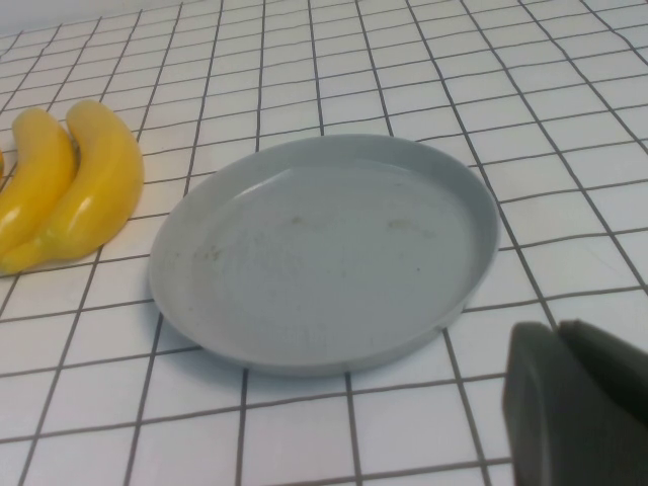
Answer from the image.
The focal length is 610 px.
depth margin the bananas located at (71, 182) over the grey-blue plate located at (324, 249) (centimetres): 6
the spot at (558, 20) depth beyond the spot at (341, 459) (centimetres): 27
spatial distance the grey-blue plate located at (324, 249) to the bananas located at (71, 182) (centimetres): 19
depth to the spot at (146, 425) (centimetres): 29
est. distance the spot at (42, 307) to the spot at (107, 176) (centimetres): 9
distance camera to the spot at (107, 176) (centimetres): 40
